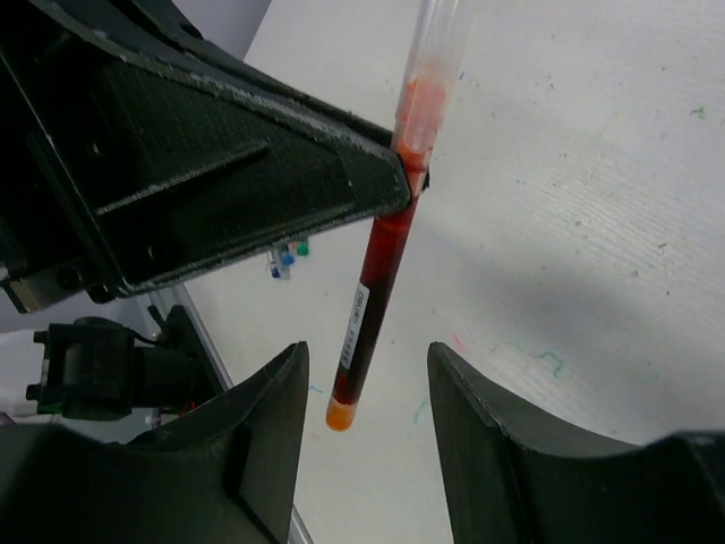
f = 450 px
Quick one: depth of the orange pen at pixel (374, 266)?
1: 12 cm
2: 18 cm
1: 12 cm
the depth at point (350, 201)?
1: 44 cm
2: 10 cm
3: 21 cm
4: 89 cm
2: 10 cm
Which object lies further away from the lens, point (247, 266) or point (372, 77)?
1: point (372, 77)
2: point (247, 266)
2: point (247, 266)
